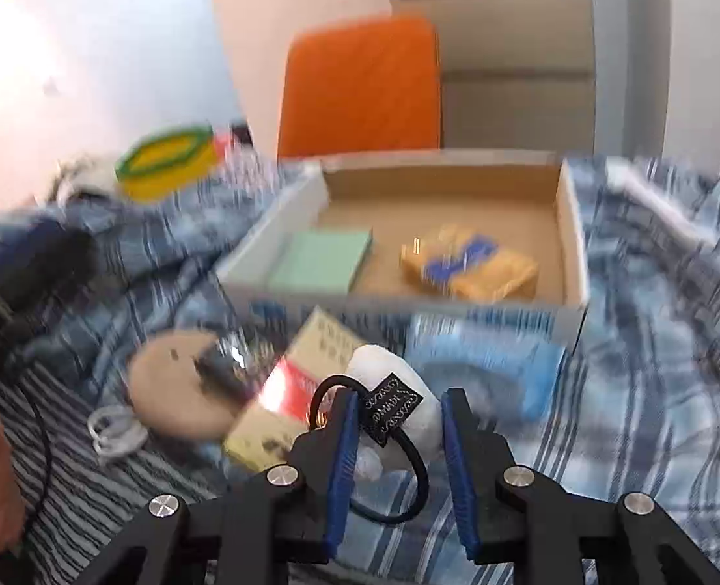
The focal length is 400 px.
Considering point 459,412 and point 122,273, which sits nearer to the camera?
point 459,412

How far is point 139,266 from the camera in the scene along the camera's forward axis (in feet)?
1.04

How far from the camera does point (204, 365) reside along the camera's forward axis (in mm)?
211

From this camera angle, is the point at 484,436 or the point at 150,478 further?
the point at 150,478

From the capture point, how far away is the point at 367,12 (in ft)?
4.23

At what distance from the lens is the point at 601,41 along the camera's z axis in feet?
3.56

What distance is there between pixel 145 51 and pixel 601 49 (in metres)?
2.89

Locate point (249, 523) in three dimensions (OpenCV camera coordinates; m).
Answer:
(-0.021, 0.042, 0.062)

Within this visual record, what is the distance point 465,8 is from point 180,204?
0.84 metres

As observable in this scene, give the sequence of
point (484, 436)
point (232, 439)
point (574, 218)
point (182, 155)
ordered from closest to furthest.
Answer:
1. point (484, 436)
2. point (232, 439)
3. point (574, 218)
4. point (182, 155)

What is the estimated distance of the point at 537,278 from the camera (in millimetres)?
267

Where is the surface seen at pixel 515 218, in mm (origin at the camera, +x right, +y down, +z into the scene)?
(134, -64, 324)

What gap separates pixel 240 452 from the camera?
15.8 centimetres

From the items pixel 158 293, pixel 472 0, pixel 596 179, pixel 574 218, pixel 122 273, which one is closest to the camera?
pixel 574 218

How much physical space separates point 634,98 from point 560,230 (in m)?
1.31

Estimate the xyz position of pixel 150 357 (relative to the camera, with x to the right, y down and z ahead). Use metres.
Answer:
(-0.128, 0.038, 0.216)

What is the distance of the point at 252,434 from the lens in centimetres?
16.5

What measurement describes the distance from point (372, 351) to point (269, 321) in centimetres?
15.6

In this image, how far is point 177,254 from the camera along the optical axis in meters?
0.34

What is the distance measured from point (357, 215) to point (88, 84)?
9.001ft

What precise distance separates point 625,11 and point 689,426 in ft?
5.21

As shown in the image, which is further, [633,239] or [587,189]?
[587,189]

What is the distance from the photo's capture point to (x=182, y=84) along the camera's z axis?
264.3 cm
